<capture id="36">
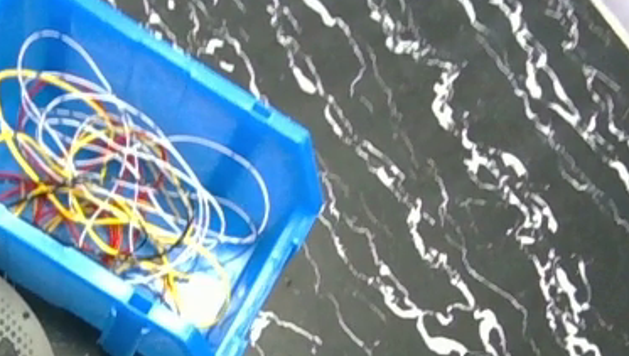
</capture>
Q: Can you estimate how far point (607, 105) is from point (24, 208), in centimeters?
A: 53.9 cm.
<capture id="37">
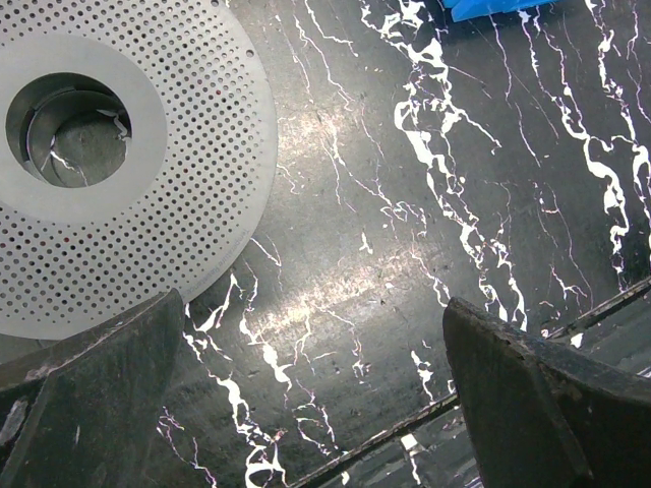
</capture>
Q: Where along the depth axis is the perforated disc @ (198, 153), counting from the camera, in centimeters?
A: 21.9 cm.
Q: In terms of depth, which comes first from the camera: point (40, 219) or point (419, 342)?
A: Point (40, 219).
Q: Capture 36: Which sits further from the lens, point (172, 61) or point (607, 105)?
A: Point (607, 105).
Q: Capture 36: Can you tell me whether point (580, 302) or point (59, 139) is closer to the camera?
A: Point (59, 139).
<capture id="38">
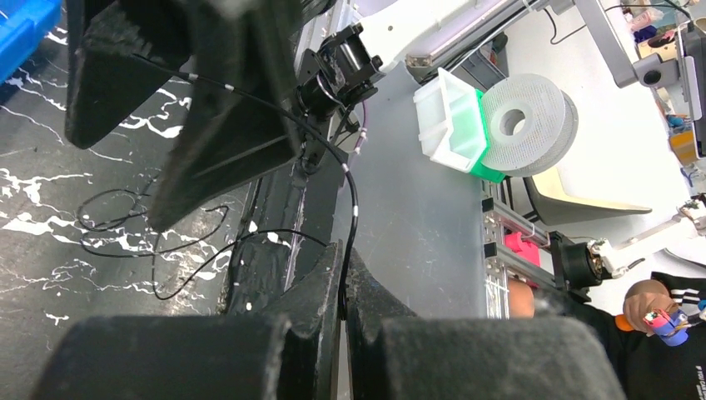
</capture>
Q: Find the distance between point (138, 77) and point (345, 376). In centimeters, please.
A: 19.8 cm.
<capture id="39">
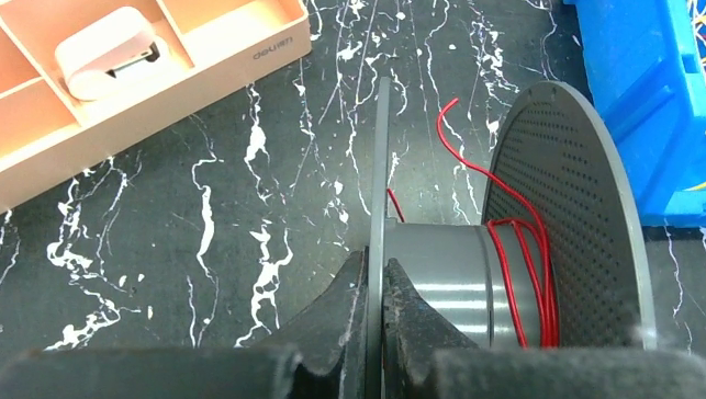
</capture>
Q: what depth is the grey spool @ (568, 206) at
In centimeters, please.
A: 14.6 cm.
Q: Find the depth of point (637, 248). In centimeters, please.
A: 11.0 cm.
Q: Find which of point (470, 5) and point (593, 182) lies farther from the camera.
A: Point (470, 5).
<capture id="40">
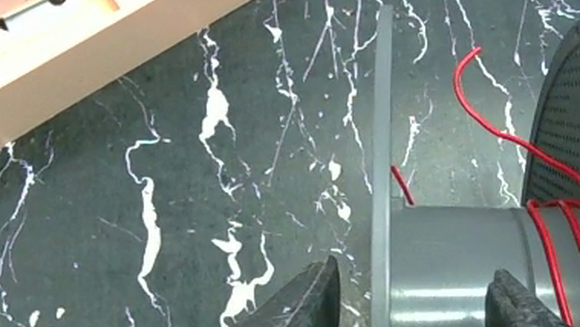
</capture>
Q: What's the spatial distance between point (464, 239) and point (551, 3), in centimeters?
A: 21.4 cm.
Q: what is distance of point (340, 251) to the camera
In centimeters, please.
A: 31.6 cm.
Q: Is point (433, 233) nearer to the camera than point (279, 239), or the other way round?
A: Point (433, 233).
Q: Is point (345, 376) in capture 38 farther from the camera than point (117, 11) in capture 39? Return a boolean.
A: False
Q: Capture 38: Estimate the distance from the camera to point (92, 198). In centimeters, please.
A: 34.5 cm.
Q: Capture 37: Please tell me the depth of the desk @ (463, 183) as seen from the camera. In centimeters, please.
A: 33.5 cm.
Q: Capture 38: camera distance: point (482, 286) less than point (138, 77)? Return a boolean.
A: False
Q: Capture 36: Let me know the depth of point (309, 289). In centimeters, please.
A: 52.6 cm.
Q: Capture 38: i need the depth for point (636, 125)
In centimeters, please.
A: 202.0 cm.
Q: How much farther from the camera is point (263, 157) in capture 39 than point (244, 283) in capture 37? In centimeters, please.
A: 5.2 cm.
